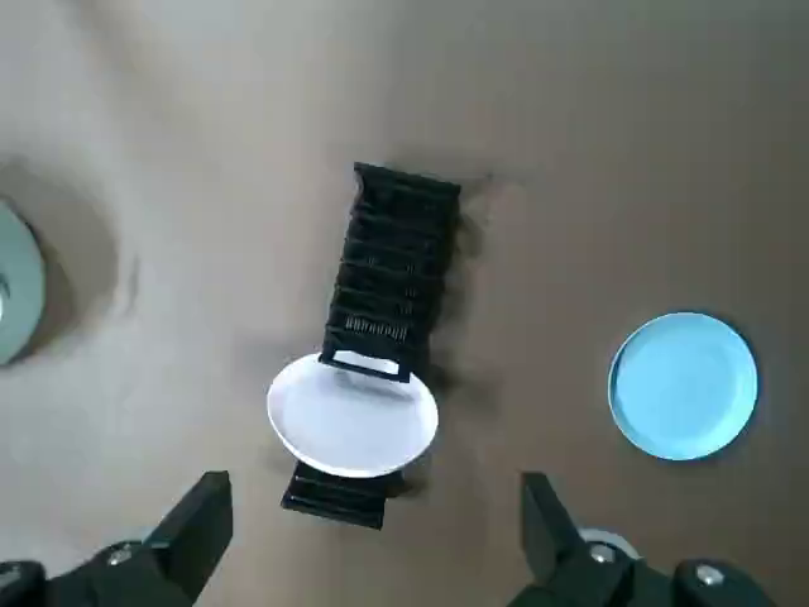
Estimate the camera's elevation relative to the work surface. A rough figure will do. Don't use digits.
sixty-one centimetres
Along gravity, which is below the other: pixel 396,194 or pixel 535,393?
pixel 535,393
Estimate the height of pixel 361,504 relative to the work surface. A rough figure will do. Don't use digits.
seven centimetres
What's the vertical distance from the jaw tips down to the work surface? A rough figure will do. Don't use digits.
forty-six centimetres
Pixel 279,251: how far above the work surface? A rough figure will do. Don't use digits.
zero centimetres
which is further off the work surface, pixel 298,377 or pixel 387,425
pixel 387,425
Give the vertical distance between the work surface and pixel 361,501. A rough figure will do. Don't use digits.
six centimetres
